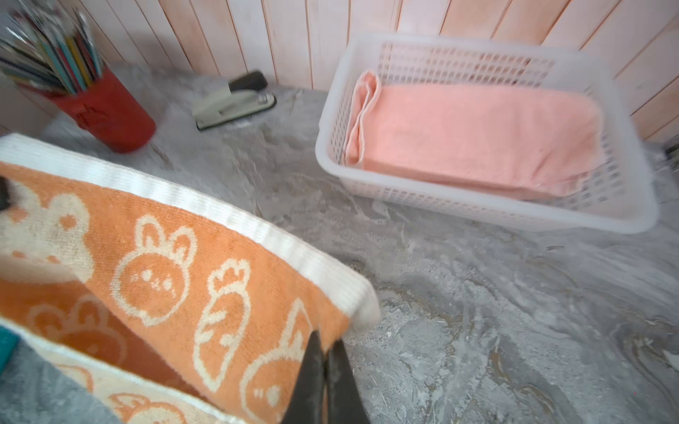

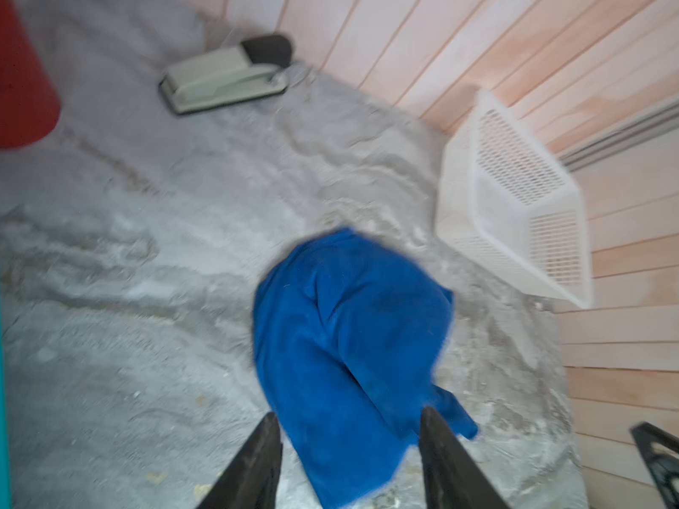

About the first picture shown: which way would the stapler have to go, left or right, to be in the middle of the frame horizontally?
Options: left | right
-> right
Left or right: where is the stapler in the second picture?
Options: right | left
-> left
